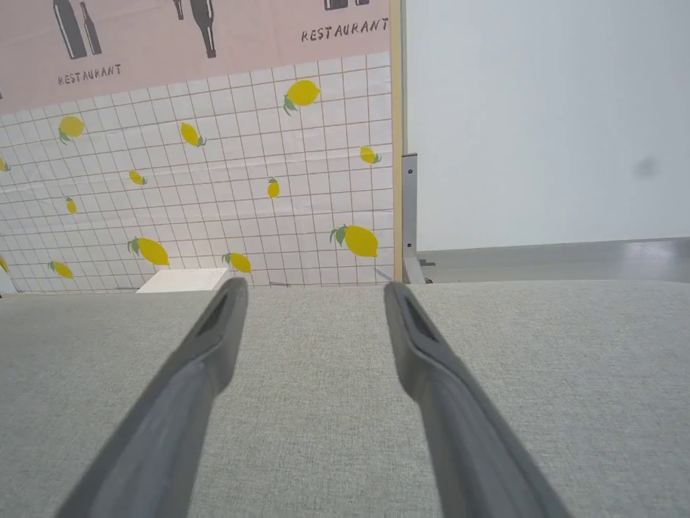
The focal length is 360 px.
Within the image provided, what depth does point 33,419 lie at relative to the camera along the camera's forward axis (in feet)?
0.798

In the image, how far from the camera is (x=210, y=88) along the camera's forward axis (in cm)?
76.4

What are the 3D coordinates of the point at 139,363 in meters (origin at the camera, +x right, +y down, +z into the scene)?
(-0.184, 0.094, 0.299)

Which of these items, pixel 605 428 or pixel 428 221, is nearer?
pixel 605 428

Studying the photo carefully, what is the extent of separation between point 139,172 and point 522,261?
1.103 m

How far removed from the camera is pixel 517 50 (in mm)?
867

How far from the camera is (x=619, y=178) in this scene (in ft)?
3.254

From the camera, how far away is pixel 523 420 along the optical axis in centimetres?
23.0

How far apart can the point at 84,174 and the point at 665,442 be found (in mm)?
1141

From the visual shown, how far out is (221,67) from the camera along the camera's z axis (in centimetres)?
74.5

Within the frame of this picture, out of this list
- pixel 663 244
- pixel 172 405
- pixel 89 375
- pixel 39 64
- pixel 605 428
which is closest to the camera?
pixel 172 405

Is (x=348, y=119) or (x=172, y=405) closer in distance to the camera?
(x=172, y=405)

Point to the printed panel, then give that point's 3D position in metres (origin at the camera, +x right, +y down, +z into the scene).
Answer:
(201, 180), at (-0.362, -0.198, 0.863)

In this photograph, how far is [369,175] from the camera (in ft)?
2.737

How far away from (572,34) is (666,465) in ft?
3.155

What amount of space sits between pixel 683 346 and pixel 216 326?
35.0cm

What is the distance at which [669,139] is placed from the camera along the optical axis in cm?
94.3

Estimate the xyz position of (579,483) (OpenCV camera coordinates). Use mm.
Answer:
(121, 115, 194)
